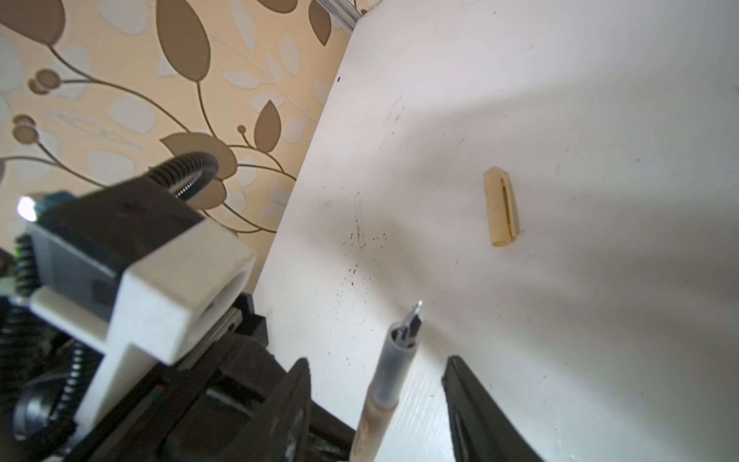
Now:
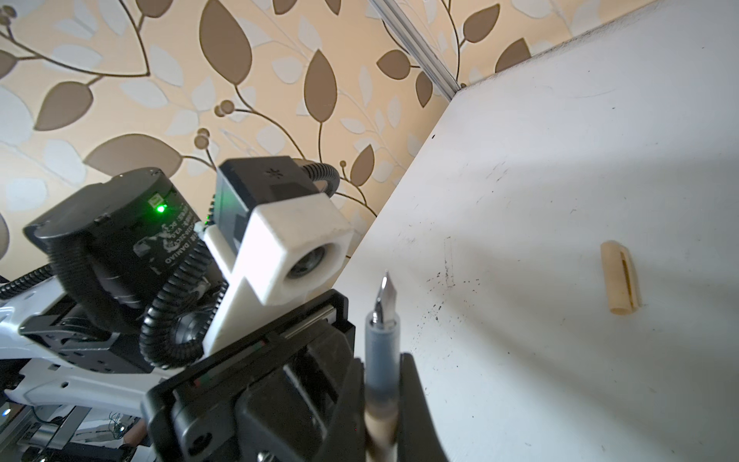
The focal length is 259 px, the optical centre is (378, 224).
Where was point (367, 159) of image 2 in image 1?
[270, 118]
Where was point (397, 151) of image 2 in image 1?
[305, 103]
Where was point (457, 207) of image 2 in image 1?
[363, 157]
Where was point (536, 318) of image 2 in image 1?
[434, 264]
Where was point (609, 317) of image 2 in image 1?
[493, 250]
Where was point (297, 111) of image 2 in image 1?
[158, 72]
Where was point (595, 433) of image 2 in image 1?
[484, 373]
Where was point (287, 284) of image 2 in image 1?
moved
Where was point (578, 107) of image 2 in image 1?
[464, 17]
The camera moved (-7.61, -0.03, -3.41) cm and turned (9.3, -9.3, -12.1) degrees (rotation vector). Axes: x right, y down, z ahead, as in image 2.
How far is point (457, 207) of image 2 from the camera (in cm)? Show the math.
Same point in image 1: (363, 157)
Lens distortion: small
Without the rotation = (363, 157) rotated by (-9.3, 9.3, 12.1) degrees = (415, 203)
Parallax in x = 415 - 457 = -42 px
Pixels from centre = 415 - 378 = 37 px
Depth = (focal length * move right - pixels from centre * move ahead) / parallax = (259 * (-7.61) - 37 * (-3.41)) / (-42) = (-1970.99 - (-126.17)) / (-42) = -1844.82 / (-42) = 43.9 cm
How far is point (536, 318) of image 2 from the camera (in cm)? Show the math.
Same point in image 1: (434, 264)
Lens distortion: small
Without the rotation = (434, 264) rotated by (-9.3, 9.3, 12.1) degrees = (468, 328)
Parallax in x = 468 - 536 = -68 px
Pixels from centre = 468 - 378 = 90 px
Depth = (focal length * move right - pixels from centre * move ahead) / parallax = (259 * (-7.61) - 90 * (-3.41)) / (-68) = (-1970.99 - (-306.9)) / (-68) = -1664.09 / (-68) = 24.5 cm
